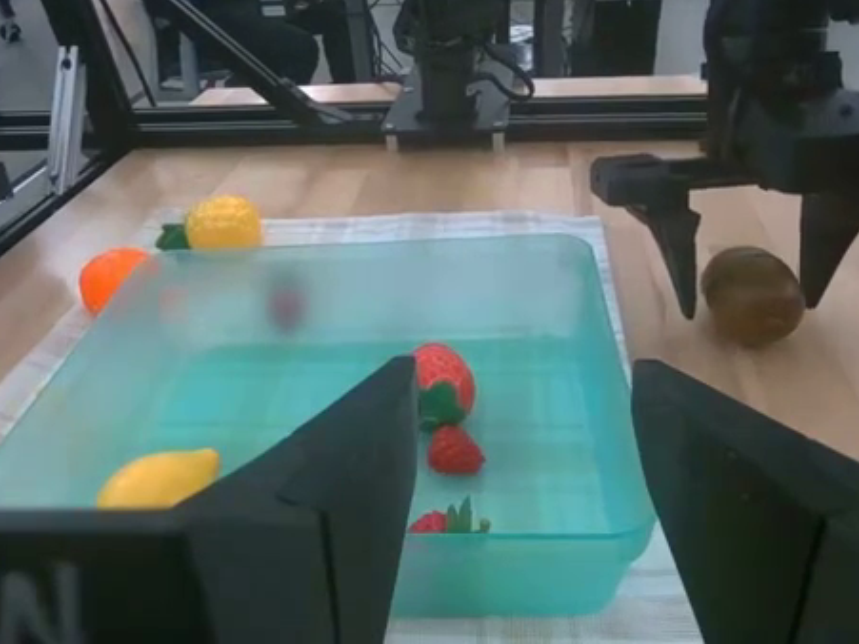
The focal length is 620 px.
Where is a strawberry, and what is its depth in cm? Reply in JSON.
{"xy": [456, 456], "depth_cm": 29.1}
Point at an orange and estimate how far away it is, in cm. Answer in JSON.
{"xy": [96, 269], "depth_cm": 40.4}
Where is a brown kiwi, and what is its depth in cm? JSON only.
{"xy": [749, 281], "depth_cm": 35.3}
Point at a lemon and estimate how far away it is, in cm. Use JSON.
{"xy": [164, 475], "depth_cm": 26.2}
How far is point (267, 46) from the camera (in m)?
1.883
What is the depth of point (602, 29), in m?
2.379
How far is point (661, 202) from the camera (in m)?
0.338
